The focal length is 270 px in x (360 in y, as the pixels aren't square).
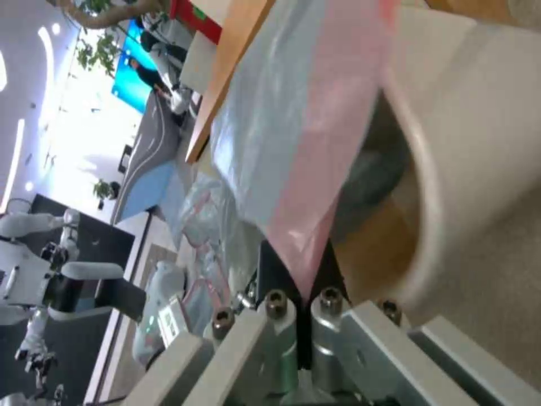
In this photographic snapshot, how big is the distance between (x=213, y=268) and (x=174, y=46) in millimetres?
1439

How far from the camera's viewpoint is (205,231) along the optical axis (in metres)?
1.005

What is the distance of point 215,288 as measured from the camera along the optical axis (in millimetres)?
840

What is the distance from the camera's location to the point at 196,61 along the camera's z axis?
3.536 feet

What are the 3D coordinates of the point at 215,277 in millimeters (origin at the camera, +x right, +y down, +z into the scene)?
(-175, 170, 874)

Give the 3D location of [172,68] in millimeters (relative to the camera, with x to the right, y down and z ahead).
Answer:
(-694, -724, 1929)

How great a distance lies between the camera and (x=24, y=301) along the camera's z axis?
1.443m

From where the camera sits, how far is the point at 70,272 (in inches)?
62.67

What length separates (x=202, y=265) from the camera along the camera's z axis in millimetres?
1016

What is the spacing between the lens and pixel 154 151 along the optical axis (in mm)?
4506

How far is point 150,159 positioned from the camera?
451.4cm
